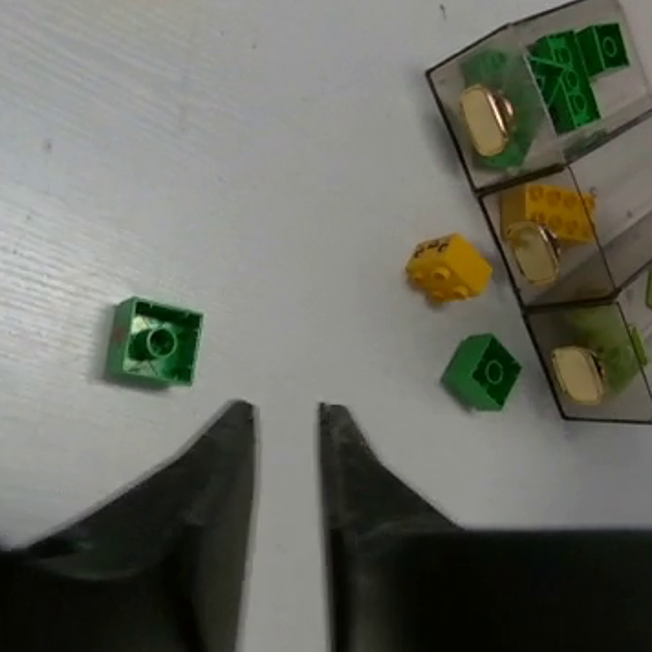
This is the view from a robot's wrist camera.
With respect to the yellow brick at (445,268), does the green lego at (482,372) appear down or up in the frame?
down
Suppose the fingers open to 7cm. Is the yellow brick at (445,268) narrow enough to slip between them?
yes
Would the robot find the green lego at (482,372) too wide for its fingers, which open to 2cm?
yes
